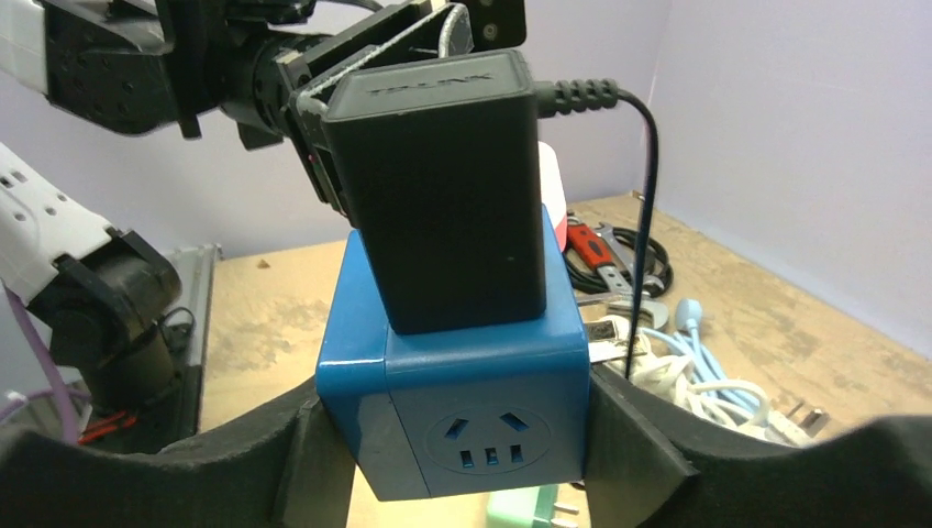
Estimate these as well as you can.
The distance from the camera to the black adapter is 75 mm.
The longest visible dimension of the black adapter is 53 mm.
The black adapter has a width of 33 mm.
The range from the camera to the blue cube socket is 101 mm.
